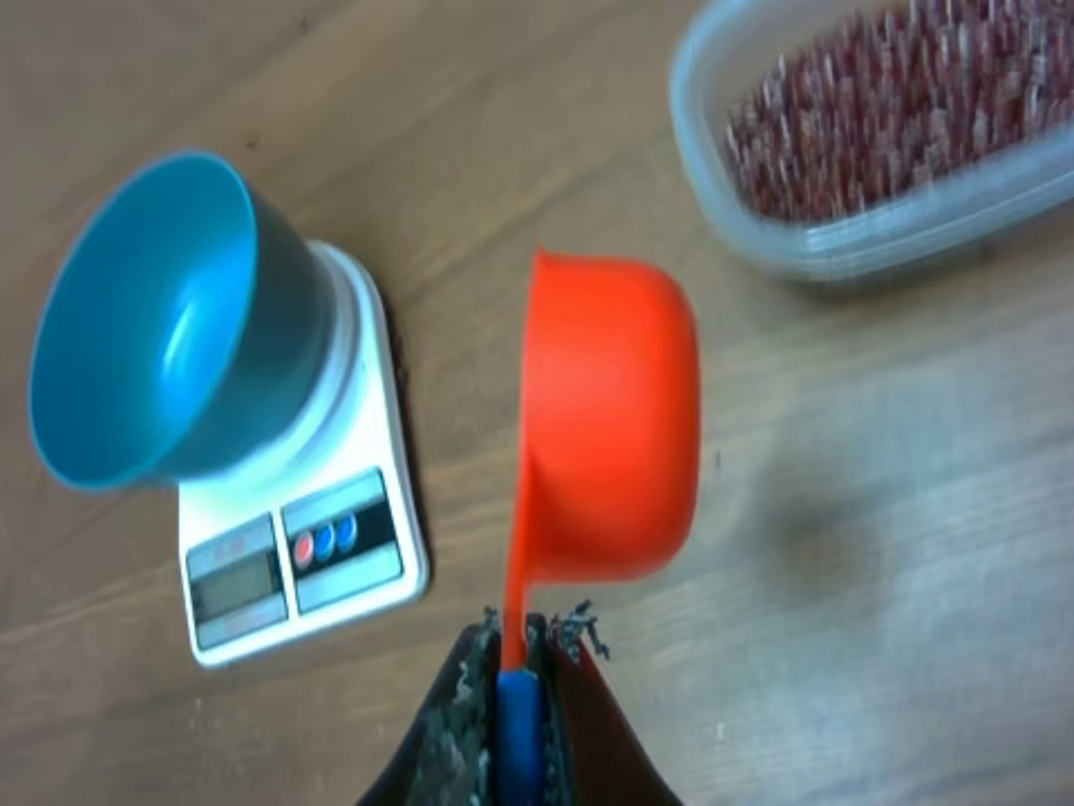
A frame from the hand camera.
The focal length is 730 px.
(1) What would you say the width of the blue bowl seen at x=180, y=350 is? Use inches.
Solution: 6.4 inches
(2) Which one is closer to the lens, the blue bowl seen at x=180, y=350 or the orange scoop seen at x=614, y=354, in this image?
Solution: the orange scoop
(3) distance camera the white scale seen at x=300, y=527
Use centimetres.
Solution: 36.4 centimetres
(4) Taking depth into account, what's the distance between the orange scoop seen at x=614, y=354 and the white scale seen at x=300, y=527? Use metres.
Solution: 0.309 metres
